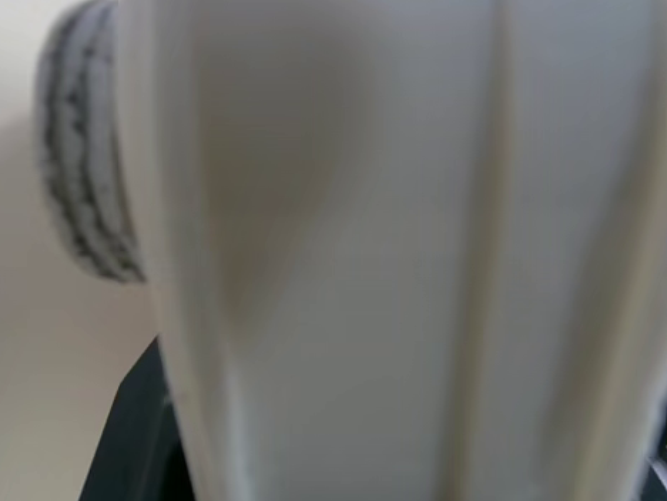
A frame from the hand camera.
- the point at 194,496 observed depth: 6.3 centimeters.
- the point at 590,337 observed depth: 6.3 centimeters.
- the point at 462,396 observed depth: 6.4 centimeters.
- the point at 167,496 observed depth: 6.0 centimeters.
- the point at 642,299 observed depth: 6.2 centimeters.
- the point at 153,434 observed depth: 6.3 centimeters.
